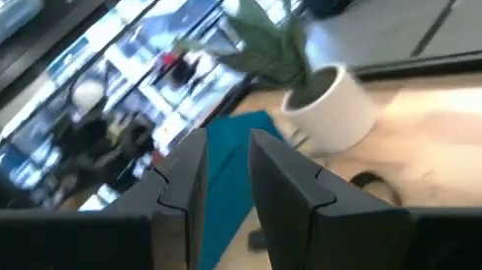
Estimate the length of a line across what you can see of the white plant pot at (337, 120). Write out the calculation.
Actual size ≈ 8.9 cm
Opposite edges: (305, 132), (360, 86)
Size in the image = √((360 − 305)² + (132 − 86)²) = 72 px
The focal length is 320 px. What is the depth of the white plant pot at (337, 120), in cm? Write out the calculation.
Depth = focal length × actual size / size in the image = 320 × 8.9 / 72 = 39.6 cm
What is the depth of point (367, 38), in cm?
242.0
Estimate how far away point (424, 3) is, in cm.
221.2
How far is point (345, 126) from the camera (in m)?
0.393
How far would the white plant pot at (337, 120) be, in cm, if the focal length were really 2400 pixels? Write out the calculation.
Depth = focal length × actual size / size in the image = 2400 × 8.9 / 72 = 296.7 cm
